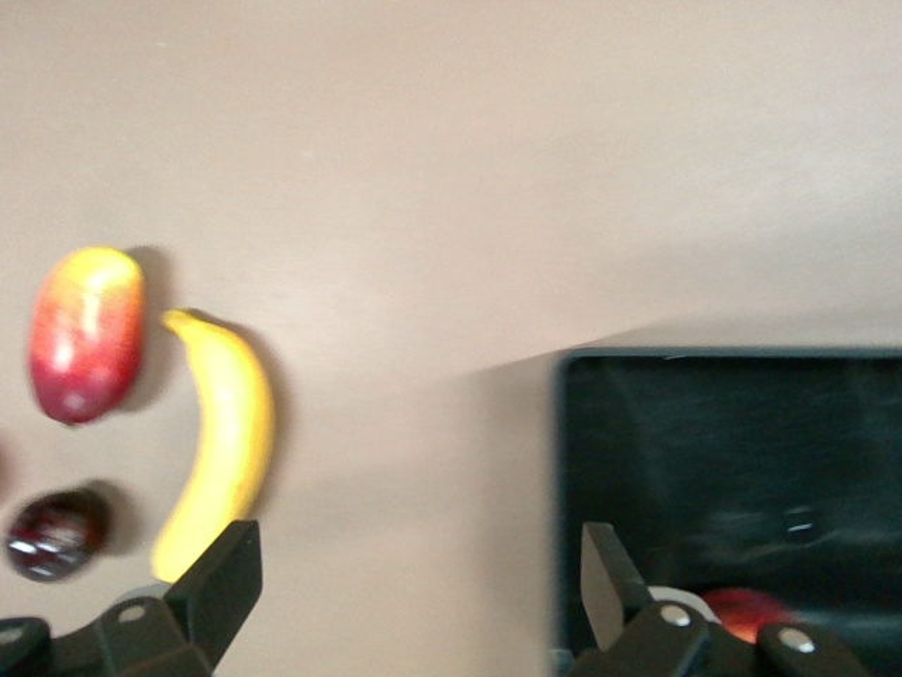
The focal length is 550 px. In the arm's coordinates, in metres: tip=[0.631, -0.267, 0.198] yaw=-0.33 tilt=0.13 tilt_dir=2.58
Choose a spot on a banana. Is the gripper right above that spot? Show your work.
Banana: at (230, 380)
Where the gripper would land: (479, 420)
Gap right in the picture ≈ -0.157 m
Gap up in the picture ≈ 0.032 m
Picture right, in the arm's axes = (cos(yaw), sin(yaw)) = (cos(-0.33), sin(-0.33)) = (0.946, -0.324)
Picture up, in the arm's axes = (-sin(yaw), cos(yaw)) = (0.324, 0.946)
Move = gap right × picture right + gap up × picture up = -0.157 × (0.946, -0.324) + 0.032 × (0.324, 0.946) = (-0.138, 0.081) m
Goal = tip + move = (0.631, -0.267) + (-0.138, 0.081) = (0.493, -0.186) m
Distance to move = √((-0.138)² + 0.081²) = 0.160 m
Lined up (within 0.02 m)? 0.160 ≥ 0.02, so no
